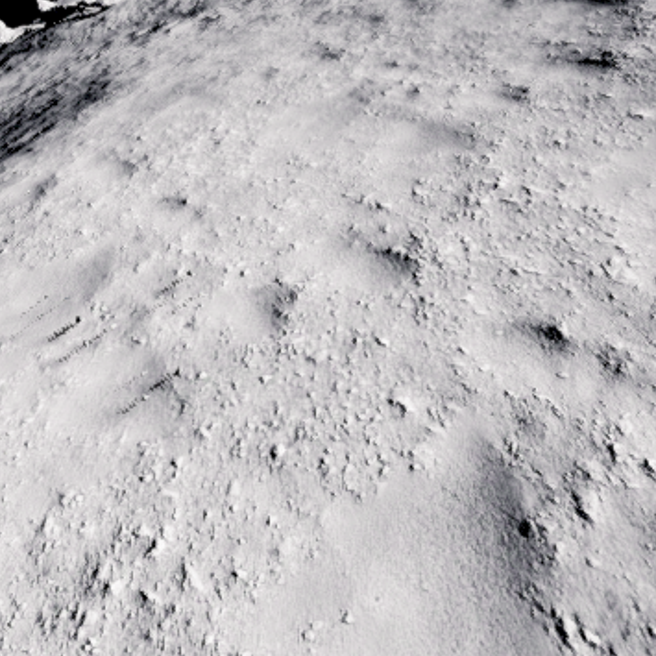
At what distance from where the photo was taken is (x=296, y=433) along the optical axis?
13.1 ft

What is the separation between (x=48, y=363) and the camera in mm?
4848

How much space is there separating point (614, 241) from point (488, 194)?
1.18 metres

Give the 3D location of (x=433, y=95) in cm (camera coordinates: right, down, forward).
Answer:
(133, -297, 724)

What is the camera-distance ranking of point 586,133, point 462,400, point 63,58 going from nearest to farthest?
point 462,400, point 586,133, point 63,58

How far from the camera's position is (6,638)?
3.36 meters

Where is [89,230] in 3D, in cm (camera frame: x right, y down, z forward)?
(-266, -110, 630)

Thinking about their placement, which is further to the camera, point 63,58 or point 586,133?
point 63,58

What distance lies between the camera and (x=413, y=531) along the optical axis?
3.42m

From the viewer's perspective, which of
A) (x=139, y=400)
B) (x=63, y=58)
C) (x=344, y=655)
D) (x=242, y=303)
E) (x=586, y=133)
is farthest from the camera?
(x=63, y=58)

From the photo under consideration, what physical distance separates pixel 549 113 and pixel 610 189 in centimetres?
162

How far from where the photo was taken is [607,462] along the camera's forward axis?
3504 millimetres

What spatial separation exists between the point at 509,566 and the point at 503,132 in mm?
4461

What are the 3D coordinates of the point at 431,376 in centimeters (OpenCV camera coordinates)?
(68, 29, 411)

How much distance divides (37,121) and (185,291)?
9.64 meters

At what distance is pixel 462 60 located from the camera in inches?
317

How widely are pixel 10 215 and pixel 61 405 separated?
349cm

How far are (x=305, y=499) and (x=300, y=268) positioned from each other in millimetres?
2184

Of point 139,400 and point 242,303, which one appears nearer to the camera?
point 139,400

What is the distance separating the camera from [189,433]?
4.18 meters

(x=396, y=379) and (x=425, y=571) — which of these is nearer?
(x=425, y=571)

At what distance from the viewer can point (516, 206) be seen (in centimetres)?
521

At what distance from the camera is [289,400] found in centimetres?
421
